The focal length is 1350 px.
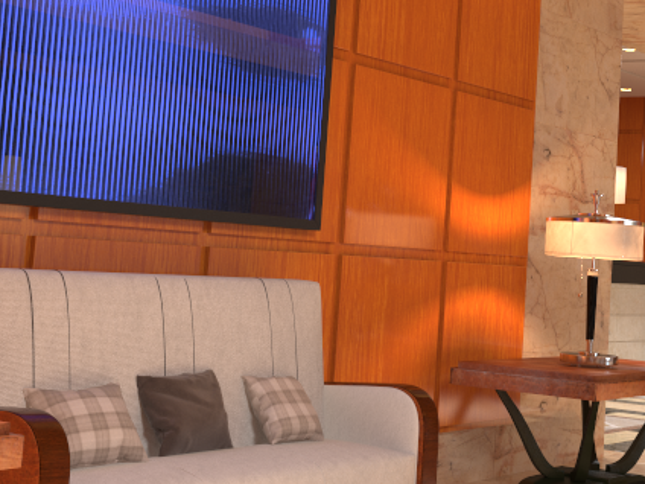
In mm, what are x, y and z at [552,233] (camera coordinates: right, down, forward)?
(1046, -35, 6091)

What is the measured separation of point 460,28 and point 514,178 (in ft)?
2.89

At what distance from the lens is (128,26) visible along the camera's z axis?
4.56m

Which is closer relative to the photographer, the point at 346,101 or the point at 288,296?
the point at 288,296

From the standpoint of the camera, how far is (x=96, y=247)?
15.0 feet

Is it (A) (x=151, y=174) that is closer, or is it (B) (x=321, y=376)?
(A) (x=151, y=174)

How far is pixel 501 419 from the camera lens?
6.71m

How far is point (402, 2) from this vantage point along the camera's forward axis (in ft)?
19.3

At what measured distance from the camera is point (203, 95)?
15.9ft

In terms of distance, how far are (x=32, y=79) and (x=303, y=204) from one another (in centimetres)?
140

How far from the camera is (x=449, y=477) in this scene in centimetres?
644

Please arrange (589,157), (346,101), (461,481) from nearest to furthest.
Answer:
(346,101) < (461,481) < (589,157)

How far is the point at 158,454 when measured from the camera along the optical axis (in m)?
4.23

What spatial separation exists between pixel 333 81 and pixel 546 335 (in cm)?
228

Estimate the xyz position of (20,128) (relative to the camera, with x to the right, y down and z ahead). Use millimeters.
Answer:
(-925, -353, 4238)

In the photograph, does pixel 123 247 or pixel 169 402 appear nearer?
pixel 169 402

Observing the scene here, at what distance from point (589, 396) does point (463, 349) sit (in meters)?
0.92

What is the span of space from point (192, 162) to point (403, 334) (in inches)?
62.6

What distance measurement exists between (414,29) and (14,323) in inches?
104

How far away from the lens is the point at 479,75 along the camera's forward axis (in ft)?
21.1

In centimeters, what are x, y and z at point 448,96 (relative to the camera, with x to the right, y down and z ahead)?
(58, -67, 621)

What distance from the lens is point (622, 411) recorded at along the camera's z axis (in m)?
10.3

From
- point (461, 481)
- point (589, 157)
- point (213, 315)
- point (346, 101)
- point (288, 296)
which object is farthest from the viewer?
point (589, 157)
